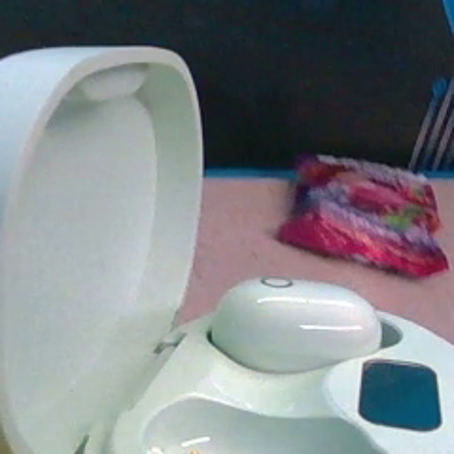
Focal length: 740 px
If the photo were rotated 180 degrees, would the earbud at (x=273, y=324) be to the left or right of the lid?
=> Left
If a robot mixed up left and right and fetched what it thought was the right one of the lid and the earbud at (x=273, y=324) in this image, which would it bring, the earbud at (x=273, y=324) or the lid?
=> The lid
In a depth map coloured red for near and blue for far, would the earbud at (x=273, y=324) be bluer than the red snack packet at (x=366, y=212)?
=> No
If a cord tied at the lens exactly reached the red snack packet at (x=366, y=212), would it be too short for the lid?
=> No
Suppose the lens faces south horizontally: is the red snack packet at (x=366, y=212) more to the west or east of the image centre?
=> West
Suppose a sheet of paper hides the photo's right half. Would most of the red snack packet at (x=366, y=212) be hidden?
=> Yes
